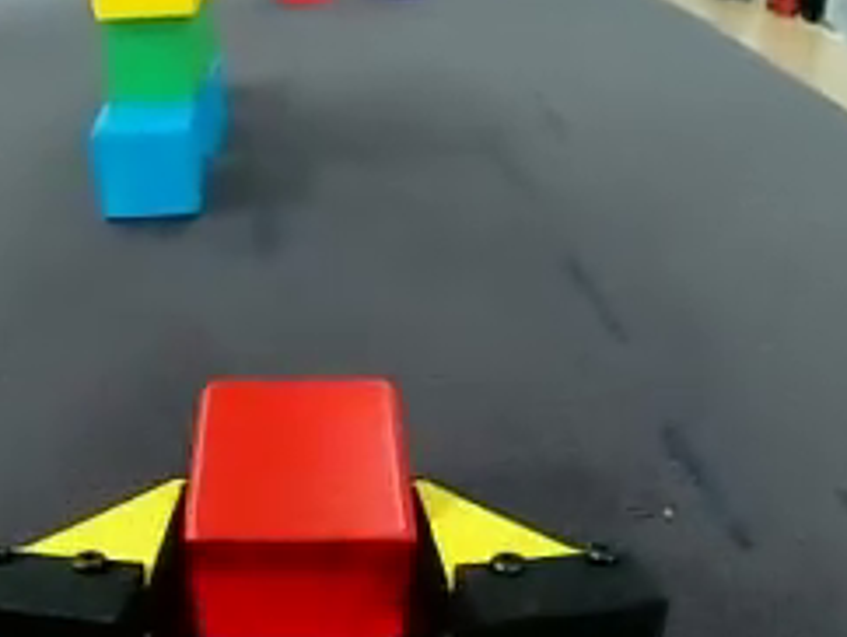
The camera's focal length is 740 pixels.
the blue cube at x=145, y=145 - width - 3.4 cm
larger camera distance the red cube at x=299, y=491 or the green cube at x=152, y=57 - The green cube
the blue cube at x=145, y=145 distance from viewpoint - 21.1 cm
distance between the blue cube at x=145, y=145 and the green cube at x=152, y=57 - 2.8 cm
